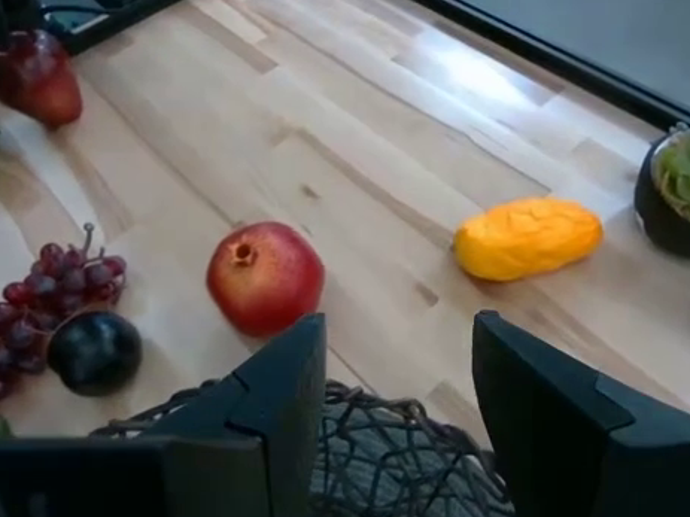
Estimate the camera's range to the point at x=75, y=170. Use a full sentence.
From the viewpoint of this photo, the point at x=75, y=170 is 49.5 centimeters away.
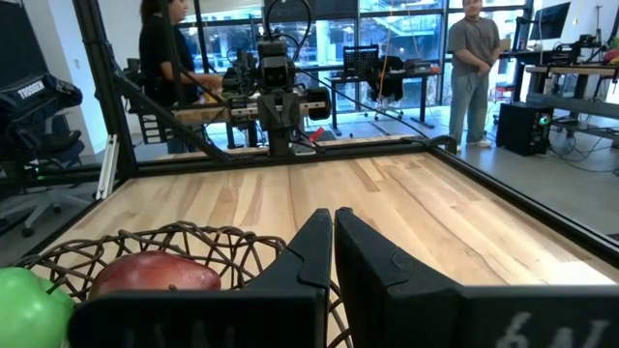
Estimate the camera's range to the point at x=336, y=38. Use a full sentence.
From the viewpoint of this photo, the point at x=336, y=38 is 481.8 centimeters away.
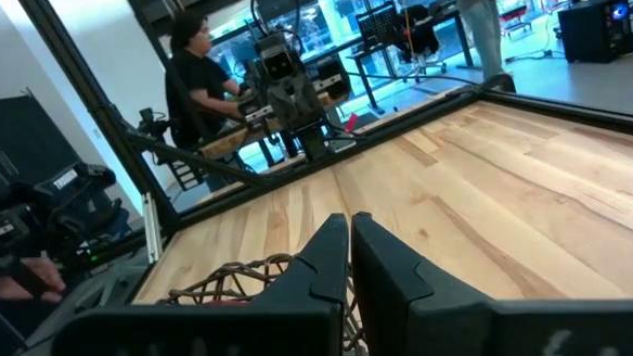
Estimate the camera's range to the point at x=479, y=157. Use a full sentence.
From the viewpoint of this photo, the point at x=479, y=157 is 52.5 centimeters away.
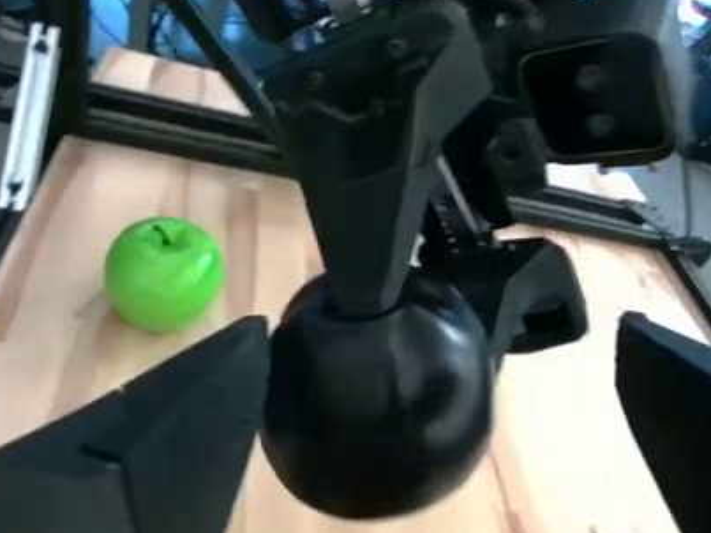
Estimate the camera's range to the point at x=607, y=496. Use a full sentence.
From the viewpoint of this photo, the point at x=607, y=496 is 45.6 centimeters away.
